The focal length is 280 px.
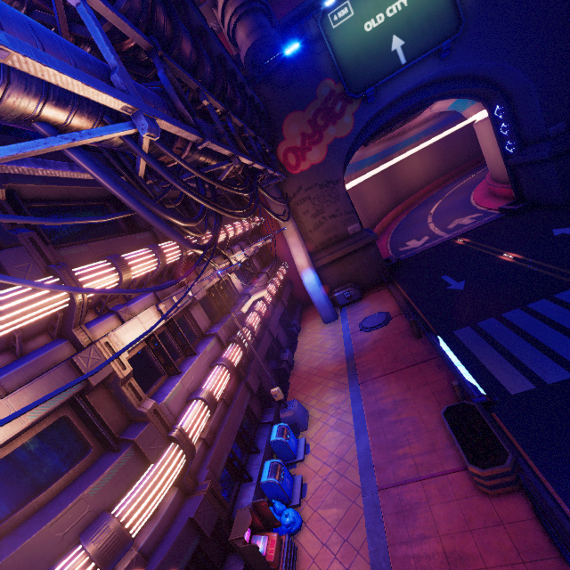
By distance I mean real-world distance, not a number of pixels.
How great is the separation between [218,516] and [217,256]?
11229mm

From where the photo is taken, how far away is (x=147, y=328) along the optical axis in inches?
332

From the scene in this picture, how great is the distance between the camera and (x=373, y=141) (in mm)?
29391

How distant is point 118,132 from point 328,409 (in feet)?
39.9

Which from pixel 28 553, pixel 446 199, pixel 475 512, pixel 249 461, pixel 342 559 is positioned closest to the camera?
pixel 28 553

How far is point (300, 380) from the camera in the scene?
15.8 m

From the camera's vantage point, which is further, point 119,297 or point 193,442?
point 119,297

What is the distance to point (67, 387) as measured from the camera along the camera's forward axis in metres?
2.71

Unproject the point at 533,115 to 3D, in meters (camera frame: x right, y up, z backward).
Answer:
(16.94, 11.54, -19.39)

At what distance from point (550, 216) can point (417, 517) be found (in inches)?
865

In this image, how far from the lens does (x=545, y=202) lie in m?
21.4

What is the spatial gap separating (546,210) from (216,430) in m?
26.2

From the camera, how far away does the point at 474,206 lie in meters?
30.9

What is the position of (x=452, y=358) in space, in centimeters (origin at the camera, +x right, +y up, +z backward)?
(693, -303, -1177)

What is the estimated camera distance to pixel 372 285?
23234 millimetres

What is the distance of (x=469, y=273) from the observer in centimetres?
1783

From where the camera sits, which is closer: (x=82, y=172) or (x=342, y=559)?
(x=82, y=172)

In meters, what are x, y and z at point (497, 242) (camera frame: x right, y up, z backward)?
(14.86, 2.96, -19.94)

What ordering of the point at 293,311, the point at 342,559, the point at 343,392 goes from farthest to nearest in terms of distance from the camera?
the point at 293,311, the point at 343,392, the point at 342,559

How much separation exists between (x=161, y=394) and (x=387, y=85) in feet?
74.9

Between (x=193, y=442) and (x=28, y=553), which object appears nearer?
(x=28, y=553)

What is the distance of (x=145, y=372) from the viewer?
8.59 metres

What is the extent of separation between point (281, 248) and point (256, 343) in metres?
12.4
